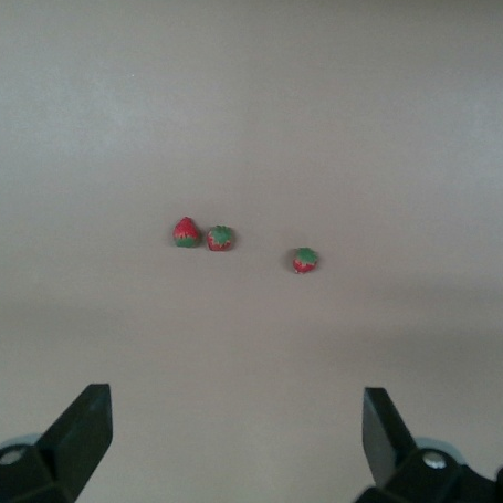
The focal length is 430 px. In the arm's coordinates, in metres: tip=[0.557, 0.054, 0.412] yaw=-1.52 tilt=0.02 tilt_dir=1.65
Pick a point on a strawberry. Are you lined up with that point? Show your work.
Strawberry: at (186, 234)
Going straight down, the gripper lands at: (265, 247)
Gap right in the picture: about -0.102 m
Gap up in the picture: about 0.020 m
Picture right, in the arm's axes = (cos(yaw), sin(yaw)) = (cos(-1.52), sin(-1.52)) = (0.051, -0.999)
Picture up, in the arm's axes = (-sin(yaw), cos(yaw)) = (0.999, 0.051)
Move = gap right * picture right + gap up * picture up = -0.102 * (0.051, -0.999) + 0.020 * (0.999, 0.051) = (0.015, 0.103) m
New position = tip + move = (0.557, 0.054) + (0.015, 0.103) = (0.572, 0.157) m
Distance to move = sqrt(0.015^2 + 0.103^2) = 0.104 m
Lined up (within 0.02 m)? 0.104 >= 0.02, so no
